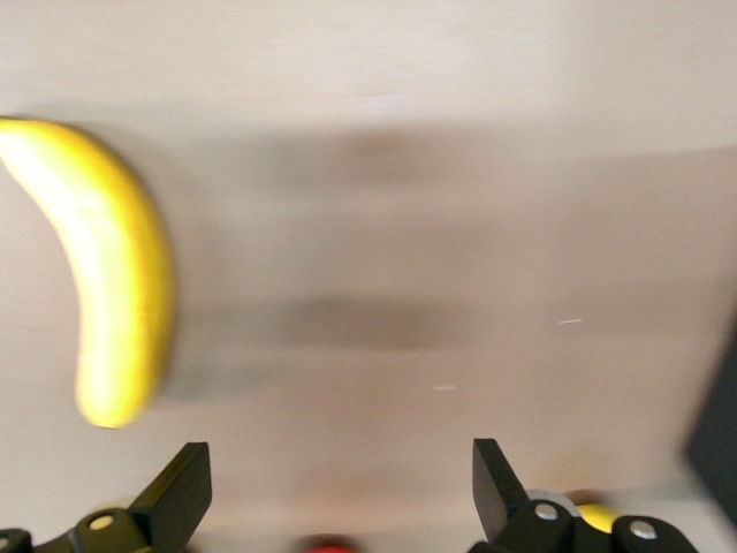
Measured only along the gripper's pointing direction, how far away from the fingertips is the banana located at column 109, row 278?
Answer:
7.3 centimetres
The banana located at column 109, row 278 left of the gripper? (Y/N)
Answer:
Y
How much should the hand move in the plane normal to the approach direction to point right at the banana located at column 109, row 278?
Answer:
12.7 centimetres to the left, 5.8 centimetres up
